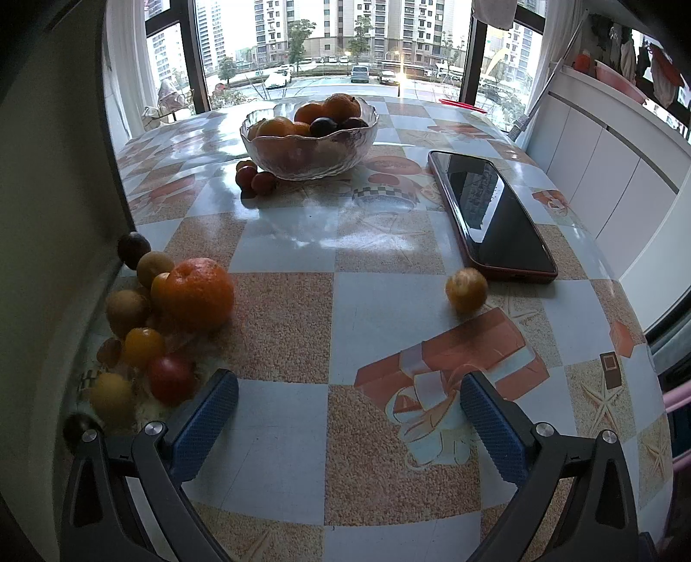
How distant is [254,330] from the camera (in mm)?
128

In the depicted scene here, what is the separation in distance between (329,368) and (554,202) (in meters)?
0.276

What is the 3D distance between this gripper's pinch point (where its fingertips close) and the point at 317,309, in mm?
32

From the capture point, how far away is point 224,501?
7.8cm

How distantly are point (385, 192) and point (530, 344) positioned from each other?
15.2 centimetres

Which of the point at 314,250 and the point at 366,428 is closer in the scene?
the point at 366,428

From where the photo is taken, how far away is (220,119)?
35.7cm

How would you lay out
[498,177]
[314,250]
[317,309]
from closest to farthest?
[317,309]
[314,250]
[498,177]

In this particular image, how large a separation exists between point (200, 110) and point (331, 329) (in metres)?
1.935

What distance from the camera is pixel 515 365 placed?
11.5 cm

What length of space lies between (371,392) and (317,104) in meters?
0.252

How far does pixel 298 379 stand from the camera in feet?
0.373

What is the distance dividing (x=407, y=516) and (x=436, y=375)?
6.6cm

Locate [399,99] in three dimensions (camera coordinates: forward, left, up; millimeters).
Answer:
(383, -95, 355)

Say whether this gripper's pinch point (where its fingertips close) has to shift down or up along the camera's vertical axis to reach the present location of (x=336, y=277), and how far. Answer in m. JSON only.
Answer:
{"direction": "up", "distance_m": 0.045}

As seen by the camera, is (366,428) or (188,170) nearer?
(366,428)

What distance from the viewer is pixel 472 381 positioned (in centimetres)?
9.7

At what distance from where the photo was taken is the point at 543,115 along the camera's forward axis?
1.007 metres

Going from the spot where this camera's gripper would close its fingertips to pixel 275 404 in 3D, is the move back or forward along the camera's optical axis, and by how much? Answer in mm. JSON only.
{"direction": "back", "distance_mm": 24}

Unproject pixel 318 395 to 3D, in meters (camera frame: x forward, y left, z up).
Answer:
(0.110, 0.013, -0.043)

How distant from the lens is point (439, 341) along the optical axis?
12.4 centimetres

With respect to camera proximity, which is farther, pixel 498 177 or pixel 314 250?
pixel 498 177

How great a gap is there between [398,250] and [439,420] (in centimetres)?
10.1

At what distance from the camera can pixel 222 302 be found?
115mm

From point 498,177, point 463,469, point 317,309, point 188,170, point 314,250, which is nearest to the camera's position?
point 463,469

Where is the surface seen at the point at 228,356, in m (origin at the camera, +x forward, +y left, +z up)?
(0.119, 0.058, -0.030)

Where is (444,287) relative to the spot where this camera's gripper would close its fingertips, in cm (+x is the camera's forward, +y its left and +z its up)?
(1.3, -5.5, 3.9)
